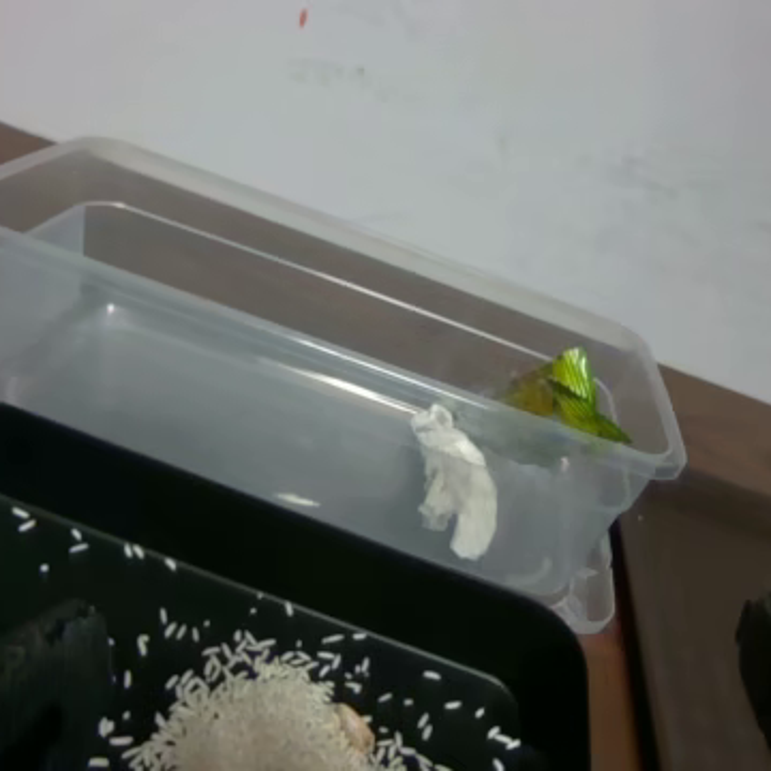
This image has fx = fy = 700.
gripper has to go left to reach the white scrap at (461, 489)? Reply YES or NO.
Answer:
NO
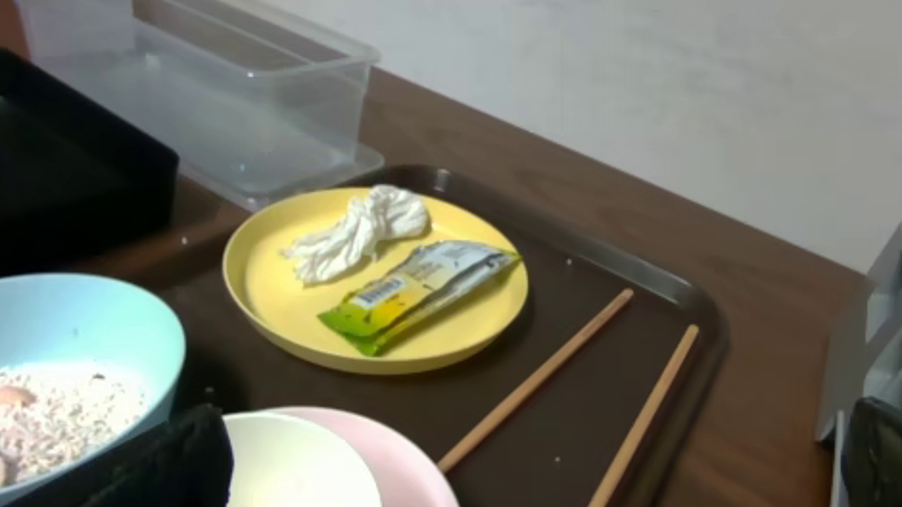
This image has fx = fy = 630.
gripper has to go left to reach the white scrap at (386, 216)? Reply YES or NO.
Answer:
YES
